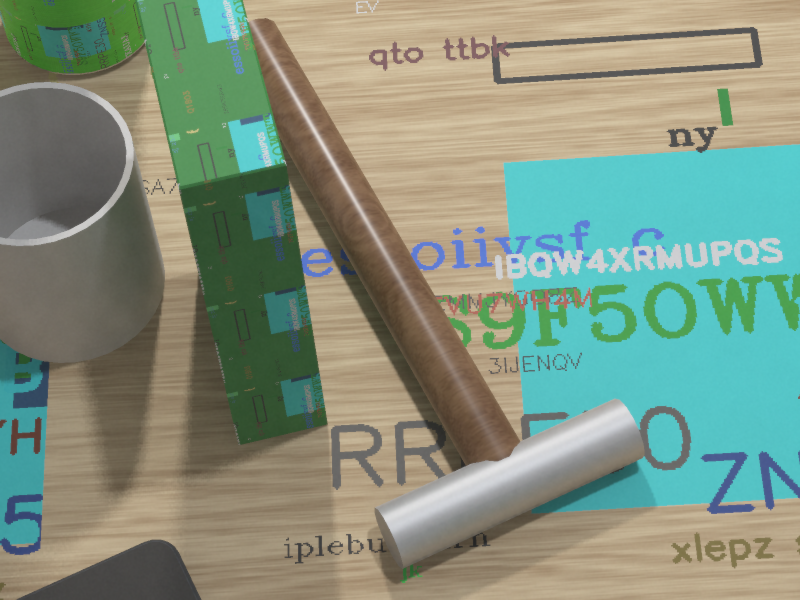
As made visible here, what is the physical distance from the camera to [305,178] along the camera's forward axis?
39.10 inches

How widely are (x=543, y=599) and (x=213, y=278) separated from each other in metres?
0.192

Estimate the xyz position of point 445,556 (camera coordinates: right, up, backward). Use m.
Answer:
(0.019, -0.104, -0.909)

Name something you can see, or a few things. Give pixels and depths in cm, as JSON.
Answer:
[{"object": "box", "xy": [236, 211], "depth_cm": 79.9}]

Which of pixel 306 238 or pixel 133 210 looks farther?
pixel 306 238

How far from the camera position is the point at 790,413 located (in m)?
0.936

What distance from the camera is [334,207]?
38.43 inches

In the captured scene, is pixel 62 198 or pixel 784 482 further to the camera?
pixel 62 198

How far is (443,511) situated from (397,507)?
0.061ft

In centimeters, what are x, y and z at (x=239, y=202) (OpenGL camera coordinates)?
(-5.7, 3.5, -79.5)

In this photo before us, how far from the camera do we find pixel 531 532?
913 mm

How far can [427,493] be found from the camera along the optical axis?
896mm

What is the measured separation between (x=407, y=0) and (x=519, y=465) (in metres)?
0.270

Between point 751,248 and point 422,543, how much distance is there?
0.209 meters

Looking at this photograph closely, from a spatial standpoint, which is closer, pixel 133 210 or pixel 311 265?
pixel 133 210

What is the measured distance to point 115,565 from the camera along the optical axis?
2.969 ft

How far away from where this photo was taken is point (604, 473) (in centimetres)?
91.2

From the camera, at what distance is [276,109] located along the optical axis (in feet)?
3.304
